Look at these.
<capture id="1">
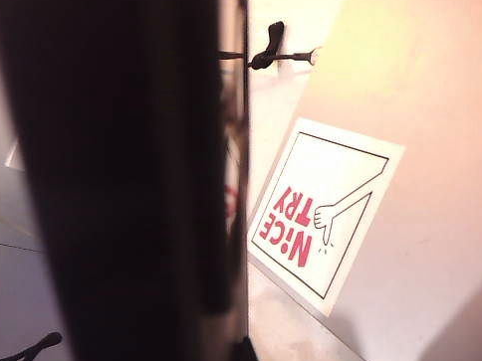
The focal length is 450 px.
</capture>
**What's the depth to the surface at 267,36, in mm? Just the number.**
396

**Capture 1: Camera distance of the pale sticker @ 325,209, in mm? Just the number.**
243

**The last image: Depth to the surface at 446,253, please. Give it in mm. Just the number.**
180

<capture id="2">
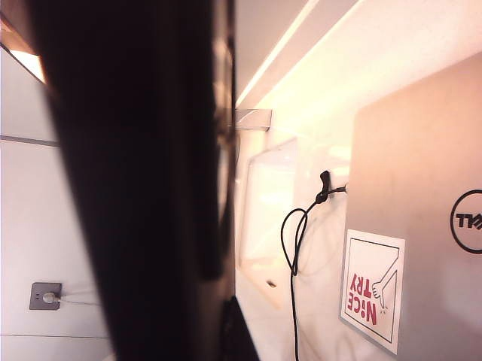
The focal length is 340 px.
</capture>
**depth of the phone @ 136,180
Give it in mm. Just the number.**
52

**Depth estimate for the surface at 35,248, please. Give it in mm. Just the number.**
1104

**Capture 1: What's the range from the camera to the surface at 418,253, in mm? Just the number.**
190

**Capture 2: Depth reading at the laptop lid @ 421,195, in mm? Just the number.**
266

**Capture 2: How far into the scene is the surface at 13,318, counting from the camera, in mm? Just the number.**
1105

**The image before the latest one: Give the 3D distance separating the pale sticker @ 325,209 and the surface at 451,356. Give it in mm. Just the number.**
97

